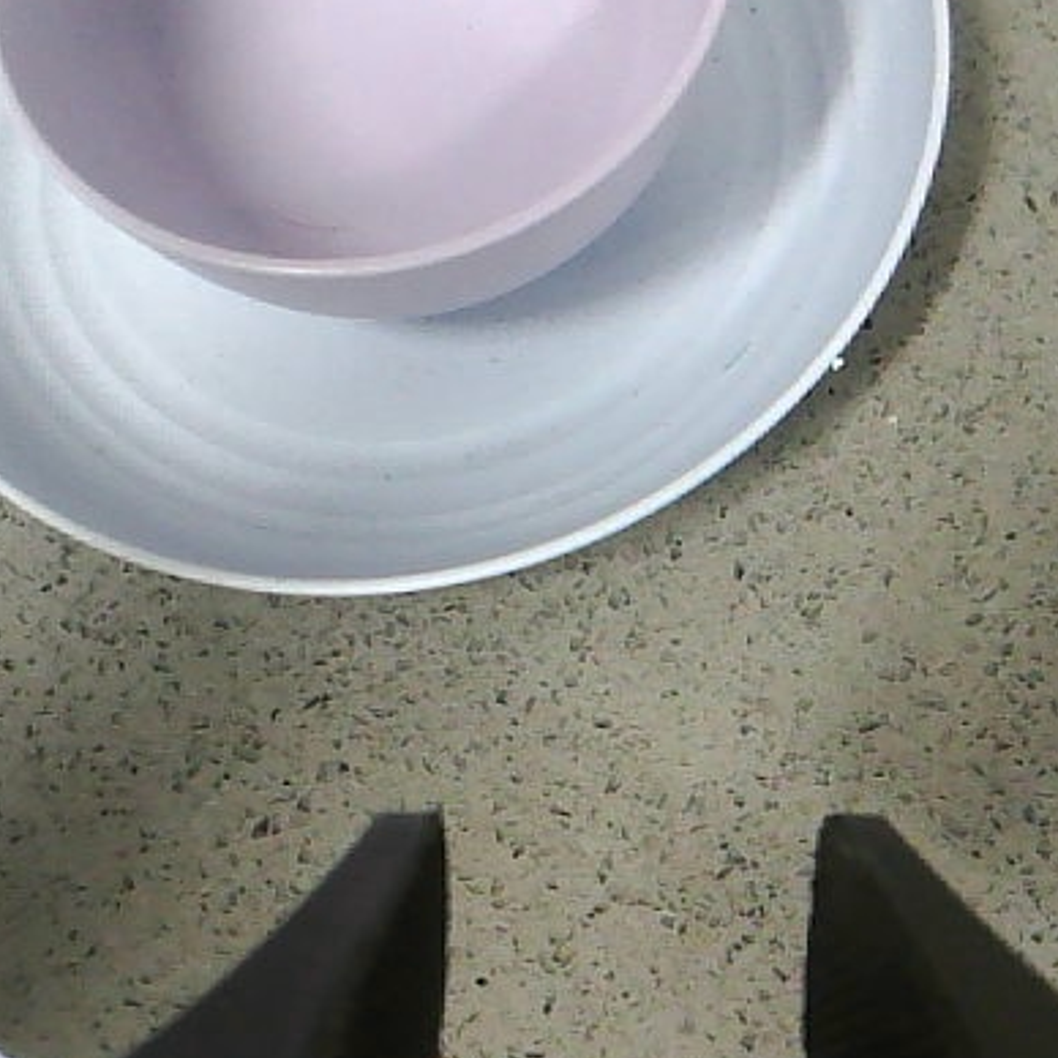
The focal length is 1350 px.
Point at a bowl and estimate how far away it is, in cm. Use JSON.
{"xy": [344, 140], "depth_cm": 28.3}
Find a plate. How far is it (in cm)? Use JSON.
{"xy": [211, 434], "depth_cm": 26.4}
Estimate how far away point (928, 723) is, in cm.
24.5
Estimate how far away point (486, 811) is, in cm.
24.6
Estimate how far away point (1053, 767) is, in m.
0.241
